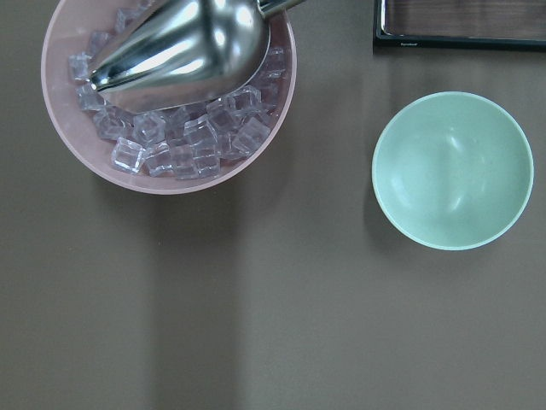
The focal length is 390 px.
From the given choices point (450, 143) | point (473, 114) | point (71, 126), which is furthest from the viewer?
point (450, 143)

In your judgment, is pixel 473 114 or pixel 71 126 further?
pixel 473 114

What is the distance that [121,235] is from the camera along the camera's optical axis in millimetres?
401

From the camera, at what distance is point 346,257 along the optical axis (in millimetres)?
394

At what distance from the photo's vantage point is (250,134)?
1.102ft

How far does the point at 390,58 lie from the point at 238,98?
170 millimetres

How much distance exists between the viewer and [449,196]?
15.19 inches

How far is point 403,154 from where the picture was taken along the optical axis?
38.5cm

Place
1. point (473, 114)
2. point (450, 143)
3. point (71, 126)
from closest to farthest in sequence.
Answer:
point (71, 126) → point (473, 114) → point (450, 143)

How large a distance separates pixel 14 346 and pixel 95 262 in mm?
121

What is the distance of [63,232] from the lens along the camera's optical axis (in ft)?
1.322

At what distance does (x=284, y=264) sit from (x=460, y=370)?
202mm

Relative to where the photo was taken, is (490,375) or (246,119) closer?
(246,119)

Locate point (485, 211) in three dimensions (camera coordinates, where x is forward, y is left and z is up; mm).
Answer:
(363, -194, -7)

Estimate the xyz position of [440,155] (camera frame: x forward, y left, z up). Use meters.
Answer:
(0.387, -0.163, 0.048)

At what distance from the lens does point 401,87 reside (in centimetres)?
39.6

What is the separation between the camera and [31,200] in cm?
40.5

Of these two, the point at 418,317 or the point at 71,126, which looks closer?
the point at 71,126

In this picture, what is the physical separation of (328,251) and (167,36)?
0.790 feet

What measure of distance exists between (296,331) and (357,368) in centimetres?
7.0

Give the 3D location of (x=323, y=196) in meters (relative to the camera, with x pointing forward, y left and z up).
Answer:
(0.396, -0.050, 0.008)

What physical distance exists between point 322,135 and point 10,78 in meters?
0.328

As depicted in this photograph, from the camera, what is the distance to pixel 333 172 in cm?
39.6
